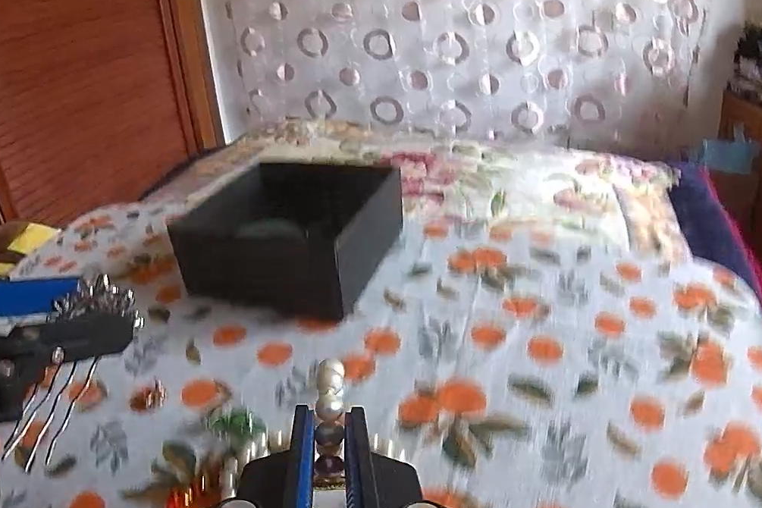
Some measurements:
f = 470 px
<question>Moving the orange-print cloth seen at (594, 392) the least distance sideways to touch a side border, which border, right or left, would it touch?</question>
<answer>right</answer>
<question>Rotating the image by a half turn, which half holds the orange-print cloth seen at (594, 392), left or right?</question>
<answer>left</answer>
